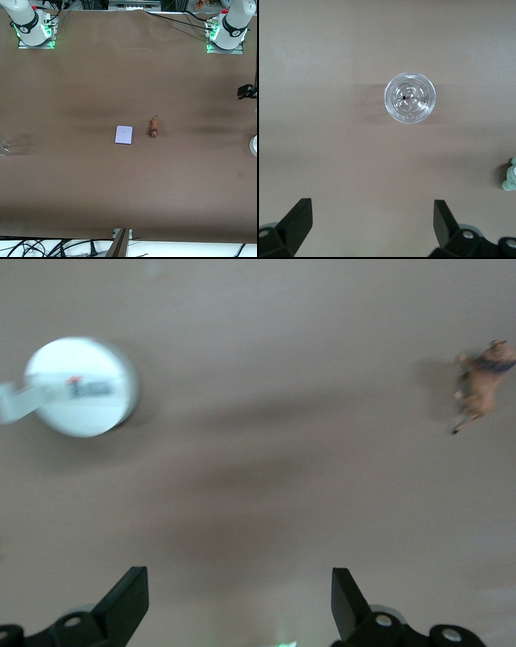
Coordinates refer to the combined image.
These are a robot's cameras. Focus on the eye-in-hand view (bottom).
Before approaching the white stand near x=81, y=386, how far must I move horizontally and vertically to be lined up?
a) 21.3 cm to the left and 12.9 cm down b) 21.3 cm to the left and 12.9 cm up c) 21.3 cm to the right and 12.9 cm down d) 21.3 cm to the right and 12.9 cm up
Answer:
b)
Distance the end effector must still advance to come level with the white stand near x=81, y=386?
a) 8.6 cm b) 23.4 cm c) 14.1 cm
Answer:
b)
